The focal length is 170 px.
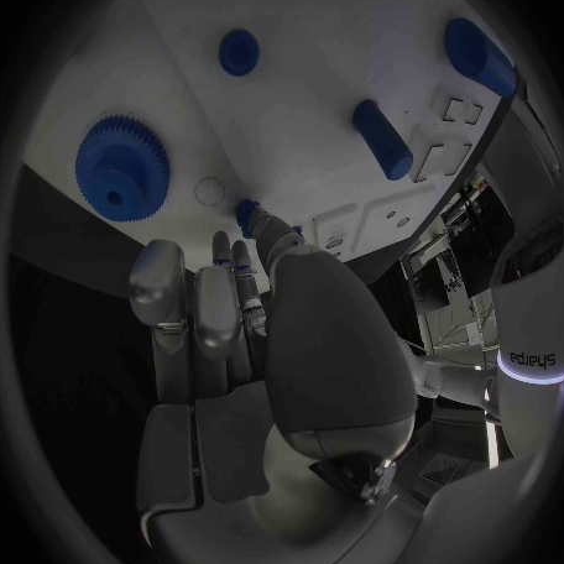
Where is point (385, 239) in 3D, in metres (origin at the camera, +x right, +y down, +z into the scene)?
(0.186, -0.061, 0.260)

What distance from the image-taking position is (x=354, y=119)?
7.1cm

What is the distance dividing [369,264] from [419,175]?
11.62 inches

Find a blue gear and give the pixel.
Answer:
(123, 167)

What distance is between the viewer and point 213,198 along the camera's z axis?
11.5cm

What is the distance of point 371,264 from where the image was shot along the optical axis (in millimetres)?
392

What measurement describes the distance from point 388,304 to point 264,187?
147.9 cm

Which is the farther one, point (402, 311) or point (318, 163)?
point (402, 311)

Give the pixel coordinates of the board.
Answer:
[309,103]

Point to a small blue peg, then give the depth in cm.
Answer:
[247, 212], 12.5 cm

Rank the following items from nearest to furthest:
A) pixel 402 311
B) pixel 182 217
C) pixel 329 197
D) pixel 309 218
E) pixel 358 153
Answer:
pixel 358 153 → pixel 182 217 → pixel 329 197 → pixel 309 218 → pixel 402 311

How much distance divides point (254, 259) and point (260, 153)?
5.47 inches

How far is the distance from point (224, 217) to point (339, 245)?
0.161 m

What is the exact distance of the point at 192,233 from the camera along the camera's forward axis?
139 mm

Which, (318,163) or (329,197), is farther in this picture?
(329,197)

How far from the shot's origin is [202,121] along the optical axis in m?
0.067

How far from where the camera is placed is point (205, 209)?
12.2 centimetres

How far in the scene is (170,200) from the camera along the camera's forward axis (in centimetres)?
10.1

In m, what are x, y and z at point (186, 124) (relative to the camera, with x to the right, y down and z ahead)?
(-0.051, -0.068, 0.064)

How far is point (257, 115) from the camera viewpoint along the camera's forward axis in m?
0.064
